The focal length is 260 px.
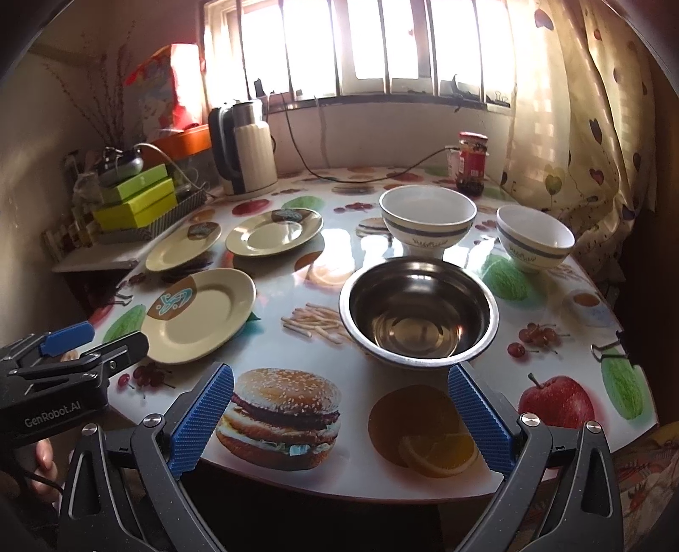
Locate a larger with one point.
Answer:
[426, 219]

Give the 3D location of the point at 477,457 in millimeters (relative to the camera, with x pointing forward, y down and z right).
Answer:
(128, 112, 92)

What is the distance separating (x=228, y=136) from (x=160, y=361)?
1.608 feet

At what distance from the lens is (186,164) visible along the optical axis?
0.594 metres

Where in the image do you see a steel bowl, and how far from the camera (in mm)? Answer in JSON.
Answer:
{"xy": [417, 312], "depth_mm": 234}

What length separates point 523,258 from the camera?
242mm

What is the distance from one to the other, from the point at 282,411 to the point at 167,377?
12.4 centimetres

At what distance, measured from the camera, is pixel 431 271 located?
0.235 meters

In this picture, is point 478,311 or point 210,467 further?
point 478,311

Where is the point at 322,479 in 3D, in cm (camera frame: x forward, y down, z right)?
(13.3, 12.0, -1.0)

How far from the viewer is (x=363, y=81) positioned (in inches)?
24.15

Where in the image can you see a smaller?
(534, 240)

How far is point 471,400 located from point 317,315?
0.183m

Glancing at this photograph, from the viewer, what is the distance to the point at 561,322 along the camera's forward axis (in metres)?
0.201

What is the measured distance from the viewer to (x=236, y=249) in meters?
0.340

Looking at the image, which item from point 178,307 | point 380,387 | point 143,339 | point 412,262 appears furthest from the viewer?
point 178,307

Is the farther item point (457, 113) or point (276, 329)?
point (457, 113)

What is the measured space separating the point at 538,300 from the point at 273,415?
28.8cm

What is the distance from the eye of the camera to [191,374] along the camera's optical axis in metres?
0.202

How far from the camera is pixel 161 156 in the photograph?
0.528 meters
